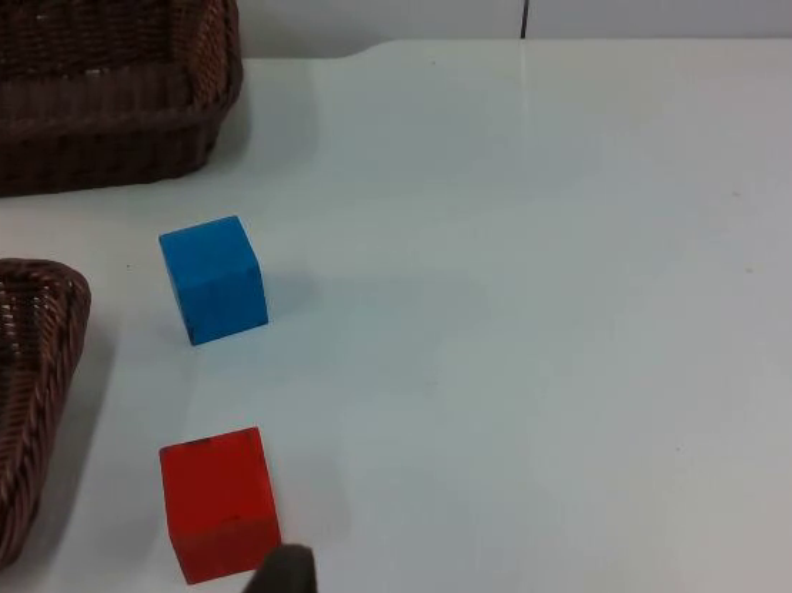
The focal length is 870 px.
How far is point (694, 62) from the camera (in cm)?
69.0
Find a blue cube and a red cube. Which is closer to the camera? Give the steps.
Blue cube: pixel (211, 278), depth ~ 48.0 cm
Red cube: pixel (221, 501), depth ~ 39.0 cm
Depths: 39.0 < 48.0
Answer: red cube
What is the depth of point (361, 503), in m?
0.44
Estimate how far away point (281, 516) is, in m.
0.44
